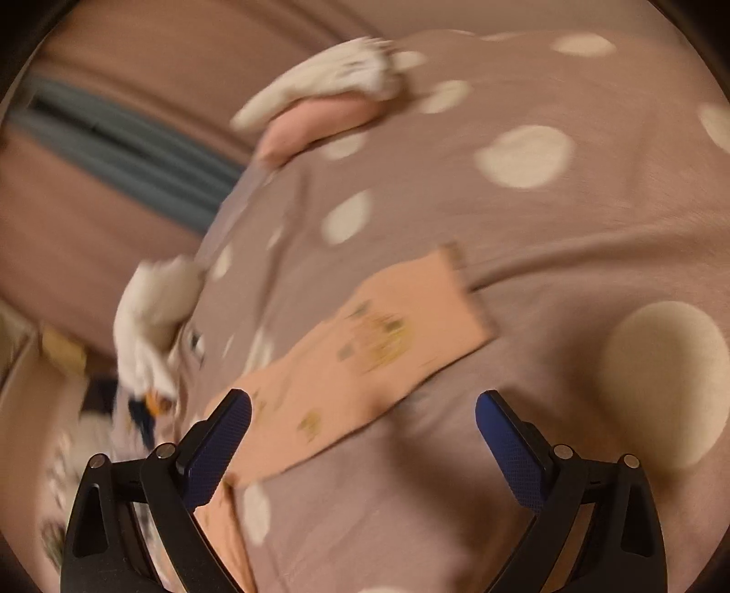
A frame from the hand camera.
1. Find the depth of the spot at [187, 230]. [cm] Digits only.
108.1
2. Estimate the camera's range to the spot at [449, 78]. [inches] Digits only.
10.2
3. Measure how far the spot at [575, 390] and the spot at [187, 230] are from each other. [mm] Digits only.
1407
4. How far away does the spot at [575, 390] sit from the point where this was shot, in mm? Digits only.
84
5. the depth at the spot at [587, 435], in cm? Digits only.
7.3
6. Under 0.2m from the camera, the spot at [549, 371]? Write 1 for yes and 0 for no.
1
